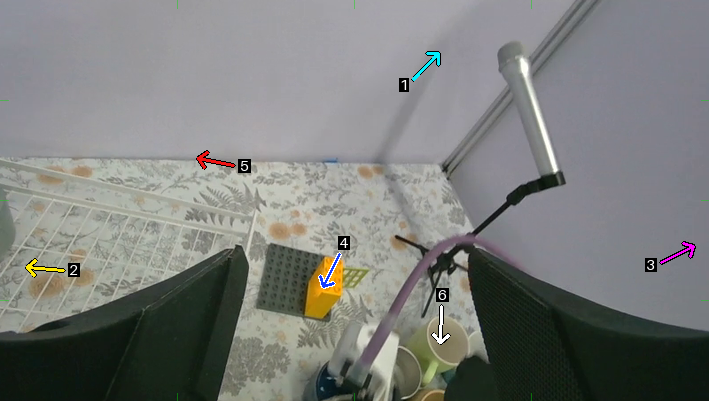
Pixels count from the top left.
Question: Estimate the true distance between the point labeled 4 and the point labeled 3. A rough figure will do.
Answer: ~63cm.

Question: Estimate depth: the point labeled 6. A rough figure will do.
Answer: ~64cm.

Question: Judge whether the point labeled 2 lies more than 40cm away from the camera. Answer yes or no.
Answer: Yes.

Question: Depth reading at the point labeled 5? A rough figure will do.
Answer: ~78cm.

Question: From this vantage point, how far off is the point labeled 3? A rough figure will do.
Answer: ~64cm.

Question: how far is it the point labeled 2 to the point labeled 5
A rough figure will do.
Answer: ~33cm.

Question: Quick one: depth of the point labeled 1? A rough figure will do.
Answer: ~76cm.

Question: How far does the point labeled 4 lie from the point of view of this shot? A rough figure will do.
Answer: ~59cm.

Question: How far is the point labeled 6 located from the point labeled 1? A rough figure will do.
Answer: ~55cm.

